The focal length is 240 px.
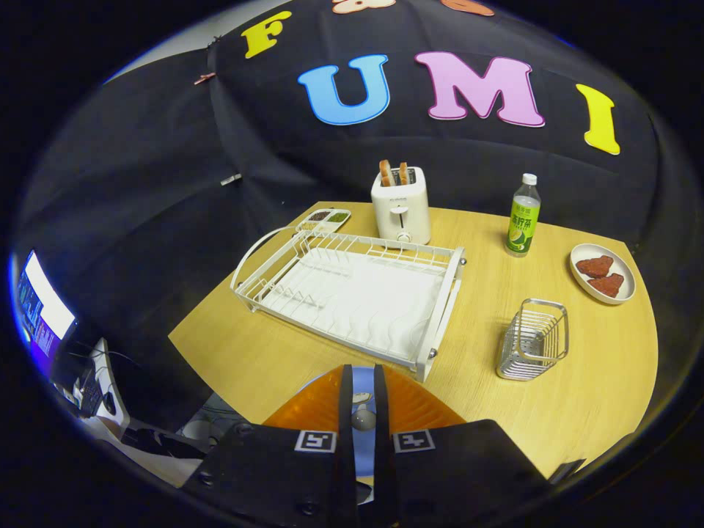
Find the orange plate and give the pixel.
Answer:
(416, 408)

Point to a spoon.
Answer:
(363, 419)

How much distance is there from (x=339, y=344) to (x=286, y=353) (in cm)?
10.0

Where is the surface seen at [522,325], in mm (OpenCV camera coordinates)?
(267, 109, 298)

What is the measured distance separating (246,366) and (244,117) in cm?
102.3

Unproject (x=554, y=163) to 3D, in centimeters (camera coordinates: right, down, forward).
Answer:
(59.0, -35.8, 45.4)

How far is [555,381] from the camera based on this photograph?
21.3cm

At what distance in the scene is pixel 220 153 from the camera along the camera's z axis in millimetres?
785

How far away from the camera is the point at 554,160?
44.9 centimetres

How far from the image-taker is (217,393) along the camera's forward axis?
0.33 metres

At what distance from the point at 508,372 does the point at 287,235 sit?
2.272ft

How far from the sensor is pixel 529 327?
0.29m

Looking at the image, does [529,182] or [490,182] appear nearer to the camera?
[529,182]

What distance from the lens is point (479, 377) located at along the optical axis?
0.27 m

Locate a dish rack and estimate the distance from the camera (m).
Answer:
(350,297), 0.458 m

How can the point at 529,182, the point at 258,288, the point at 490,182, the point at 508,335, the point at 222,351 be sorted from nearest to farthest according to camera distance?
the point at 508,335
the point at 529,182
the point at 222,351
the point at 258,288
the point at 490,182

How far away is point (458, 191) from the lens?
684 millimetres

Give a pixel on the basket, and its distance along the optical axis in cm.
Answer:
(532, 341), 28.2 cm

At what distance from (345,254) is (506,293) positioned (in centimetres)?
36.8

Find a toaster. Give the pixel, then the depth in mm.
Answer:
(400, 206), 478 mm

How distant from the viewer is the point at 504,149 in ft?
1.70

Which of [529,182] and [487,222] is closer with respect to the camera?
[529,182]

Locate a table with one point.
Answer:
[573, 396]
